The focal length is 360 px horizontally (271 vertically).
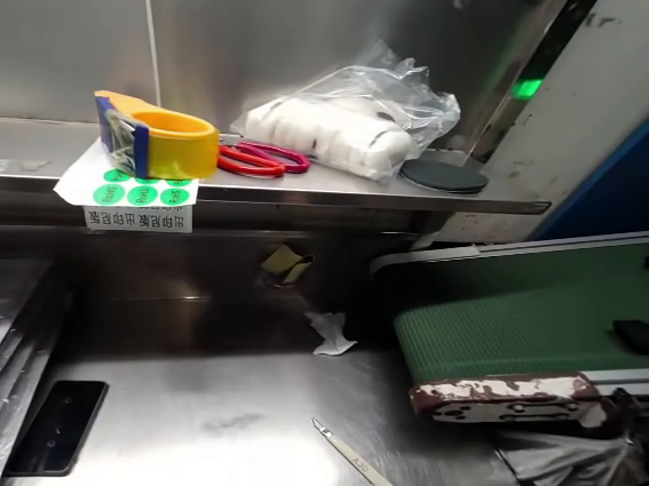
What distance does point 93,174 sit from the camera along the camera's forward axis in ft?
1.025

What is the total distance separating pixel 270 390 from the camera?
0.541 meters

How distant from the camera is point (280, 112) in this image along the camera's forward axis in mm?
452

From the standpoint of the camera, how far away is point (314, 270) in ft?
2.379

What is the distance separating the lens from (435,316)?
1.908 ft

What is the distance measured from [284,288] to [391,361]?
27.1cm

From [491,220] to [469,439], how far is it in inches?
21.41

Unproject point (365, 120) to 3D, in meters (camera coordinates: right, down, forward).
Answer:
(0.041, -0.176, 0.457)

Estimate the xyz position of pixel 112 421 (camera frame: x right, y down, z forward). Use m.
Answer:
(-0.302, 0.337, 0.435)

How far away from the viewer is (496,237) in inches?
33.81

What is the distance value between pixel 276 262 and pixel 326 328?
0.628 ft

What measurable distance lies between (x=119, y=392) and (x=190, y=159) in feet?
1.537

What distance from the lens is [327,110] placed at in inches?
18.31

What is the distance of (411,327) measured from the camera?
0.569m

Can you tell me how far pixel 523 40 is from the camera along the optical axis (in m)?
0.531

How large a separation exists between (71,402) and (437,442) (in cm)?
64.6

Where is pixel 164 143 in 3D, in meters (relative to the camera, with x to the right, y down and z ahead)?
(-0.140, -0.112, 0.322)
